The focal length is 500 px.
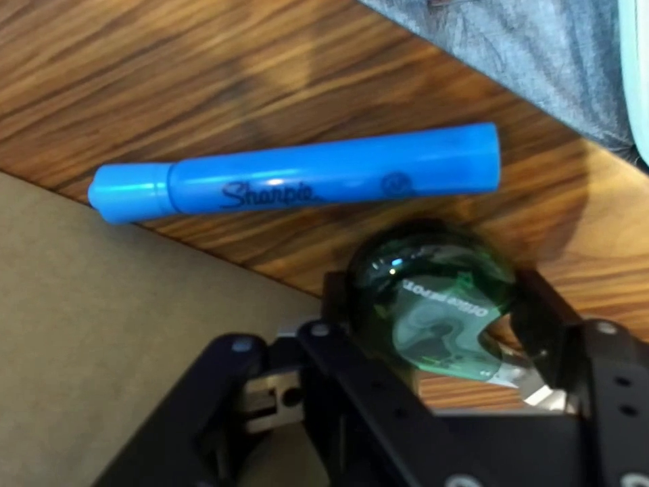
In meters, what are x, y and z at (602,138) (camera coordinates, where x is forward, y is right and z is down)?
(0.591, 0.337, -0.127)

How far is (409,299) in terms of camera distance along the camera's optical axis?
15.0 centimetres

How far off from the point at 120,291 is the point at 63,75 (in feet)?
0.211

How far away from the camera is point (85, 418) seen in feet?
0.383

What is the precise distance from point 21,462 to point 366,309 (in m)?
0.094

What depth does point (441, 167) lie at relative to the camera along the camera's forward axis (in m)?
0.130

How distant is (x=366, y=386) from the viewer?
94mm

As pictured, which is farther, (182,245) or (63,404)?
(182,245)

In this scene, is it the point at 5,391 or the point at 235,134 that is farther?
the point at 235,134

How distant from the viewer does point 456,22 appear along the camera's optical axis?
55.3cm

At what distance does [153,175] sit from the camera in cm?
14.6

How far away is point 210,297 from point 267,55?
0.076 meters

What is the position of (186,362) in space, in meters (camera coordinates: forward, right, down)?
(0.139, -0.038, 0.033)

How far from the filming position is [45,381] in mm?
120

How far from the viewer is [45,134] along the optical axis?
15.7 centimetres

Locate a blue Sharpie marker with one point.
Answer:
[324, 168]

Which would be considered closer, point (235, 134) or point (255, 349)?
point (255, 349)
